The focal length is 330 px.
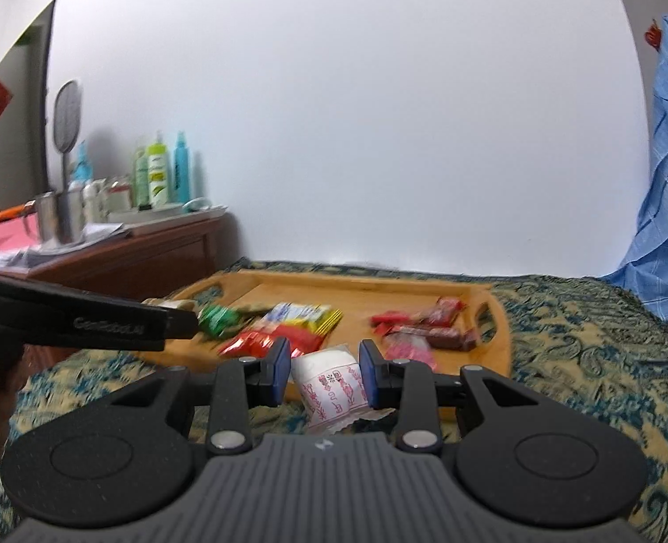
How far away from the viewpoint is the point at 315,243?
2.373ft

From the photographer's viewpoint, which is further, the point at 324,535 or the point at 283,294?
the point at 283,294

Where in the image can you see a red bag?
[267,340]

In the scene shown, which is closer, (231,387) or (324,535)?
(324,535)

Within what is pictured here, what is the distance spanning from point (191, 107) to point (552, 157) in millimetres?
850

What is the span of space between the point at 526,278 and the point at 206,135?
2.557ft

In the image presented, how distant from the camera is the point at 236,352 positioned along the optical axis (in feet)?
0.84

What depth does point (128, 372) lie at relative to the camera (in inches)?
10.79

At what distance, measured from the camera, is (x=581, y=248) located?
0.56 m

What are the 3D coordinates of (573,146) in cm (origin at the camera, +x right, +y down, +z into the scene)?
(49.7, -25.4, 51.2)

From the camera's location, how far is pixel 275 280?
49.0 centimetres

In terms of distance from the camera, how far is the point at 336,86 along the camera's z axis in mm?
614

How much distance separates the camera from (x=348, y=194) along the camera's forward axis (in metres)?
0.68

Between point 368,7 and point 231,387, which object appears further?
point 368,7

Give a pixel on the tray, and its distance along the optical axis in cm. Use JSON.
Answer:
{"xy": [497, 338], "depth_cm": 25.6}

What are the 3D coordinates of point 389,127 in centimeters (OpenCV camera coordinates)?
(11.2, -28.8, 61.2)

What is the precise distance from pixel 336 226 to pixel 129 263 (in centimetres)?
42.0

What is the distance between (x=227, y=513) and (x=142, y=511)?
0.046ft

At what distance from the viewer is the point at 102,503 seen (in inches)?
1.27
